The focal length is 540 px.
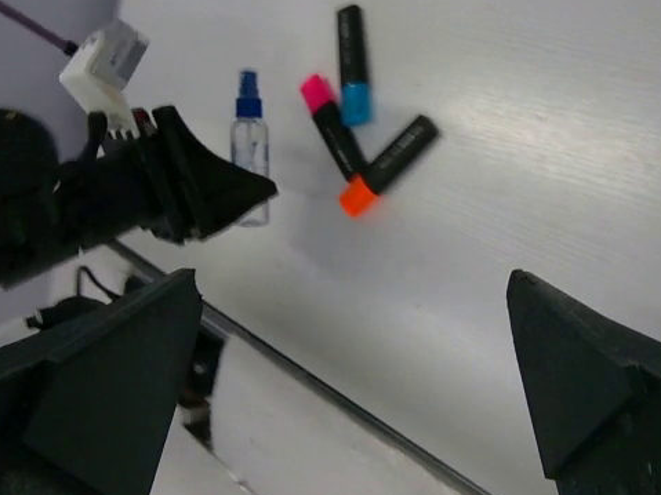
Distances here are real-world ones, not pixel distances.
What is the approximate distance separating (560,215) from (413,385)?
0.600 ft

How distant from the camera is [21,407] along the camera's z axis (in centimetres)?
8.0

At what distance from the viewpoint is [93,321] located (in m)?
0.107

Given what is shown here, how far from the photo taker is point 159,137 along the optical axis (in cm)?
37.5

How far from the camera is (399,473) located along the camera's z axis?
0.454 meters

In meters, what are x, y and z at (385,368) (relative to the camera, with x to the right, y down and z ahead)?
(0.047, 0.102, 0.463)

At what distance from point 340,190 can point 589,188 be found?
0.709ft

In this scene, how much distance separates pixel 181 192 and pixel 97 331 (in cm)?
29.7

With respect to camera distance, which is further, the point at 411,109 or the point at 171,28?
the point at 171,28

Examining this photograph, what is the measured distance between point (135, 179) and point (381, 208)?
0.194 m

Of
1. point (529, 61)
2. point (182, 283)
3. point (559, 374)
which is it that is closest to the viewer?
point (559, 374)

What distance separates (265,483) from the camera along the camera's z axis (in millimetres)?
565

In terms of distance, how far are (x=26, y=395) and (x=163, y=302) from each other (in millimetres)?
48

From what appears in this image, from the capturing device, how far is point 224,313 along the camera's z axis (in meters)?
0.603

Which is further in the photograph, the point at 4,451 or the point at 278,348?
the point at 278,348

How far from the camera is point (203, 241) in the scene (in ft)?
2.029

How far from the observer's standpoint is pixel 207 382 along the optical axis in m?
0.611

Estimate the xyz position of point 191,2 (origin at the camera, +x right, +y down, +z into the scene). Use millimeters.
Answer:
(-161, -284, 619)

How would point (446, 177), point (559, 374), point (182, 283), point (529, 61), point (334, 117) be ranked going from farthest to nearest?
1. point (334, 117)
2. point (446, 177)
3. point (529, 61)
4. point (182, 283)
5. point (559, 374)

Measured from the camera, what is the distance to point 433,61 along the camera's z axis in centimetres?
41.7

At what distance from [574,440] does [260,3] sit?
1.776 feet

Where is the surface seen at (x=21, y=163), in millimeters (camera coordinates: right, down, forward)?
(-160, -44, 290)

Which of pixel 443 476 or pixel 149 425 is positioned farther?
pixel 443 476
